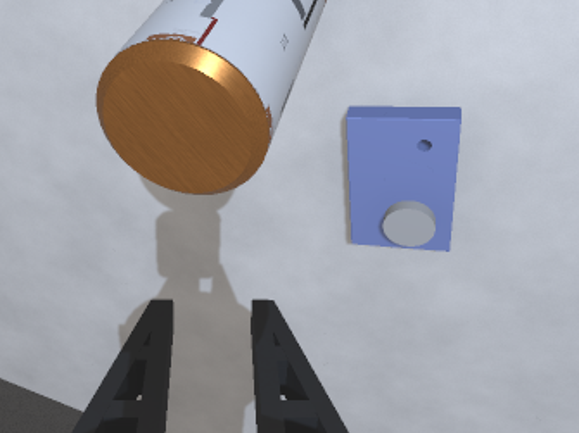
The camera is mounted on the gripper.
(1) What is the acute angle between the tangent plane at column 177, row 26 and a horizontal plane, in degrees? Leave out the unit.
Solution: 90
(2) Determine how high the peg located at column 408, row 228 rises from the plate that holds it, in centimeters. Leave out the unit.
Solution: 0.7
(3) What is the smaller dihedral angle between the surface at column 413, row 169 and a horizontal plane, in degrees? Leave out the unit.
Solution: 0
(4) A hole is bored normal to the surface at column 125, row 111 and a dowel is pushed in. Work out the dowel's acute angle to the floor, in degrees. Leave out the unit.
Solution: 90
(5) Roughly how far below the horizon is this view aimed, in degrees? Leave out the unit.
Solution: 47
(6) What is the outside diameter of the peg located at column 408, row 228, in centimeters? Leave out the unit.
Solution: 2.7
